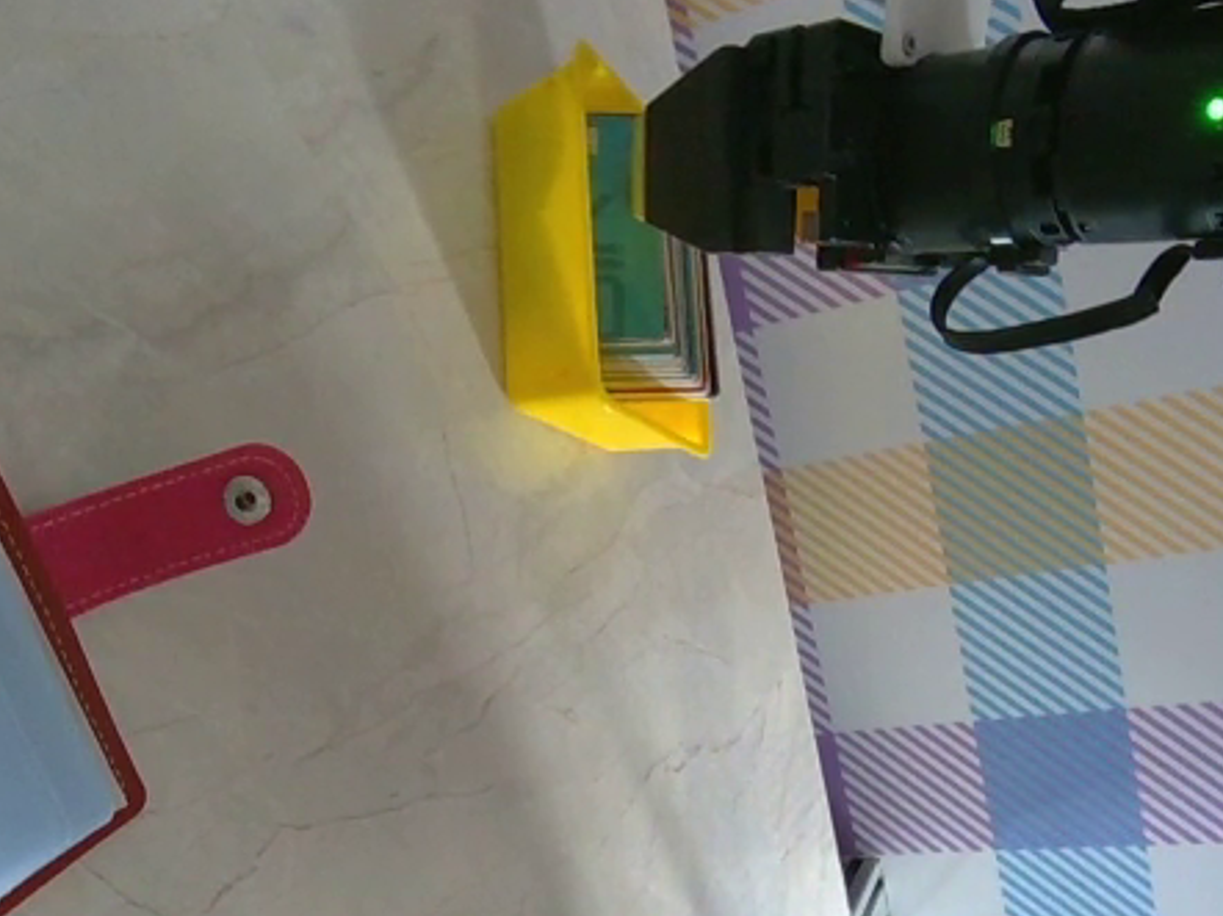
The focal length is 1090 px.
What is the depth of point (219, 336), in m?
0.26
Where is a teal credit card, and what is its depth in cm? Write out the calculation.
Location: (635, 316)
Opposite edges: (624, 118), (637, 345)
Span in pixels = √((637 − 624)² + (345 − 118)²) = 227 px
True span ≈ 8.1 cm
Distance = focal length × true span / span in pixels = 1090 × 8.1 / 227 = 38.9 cm
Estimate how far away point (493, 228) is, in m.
0.38
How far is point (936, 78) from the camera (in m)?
0.30
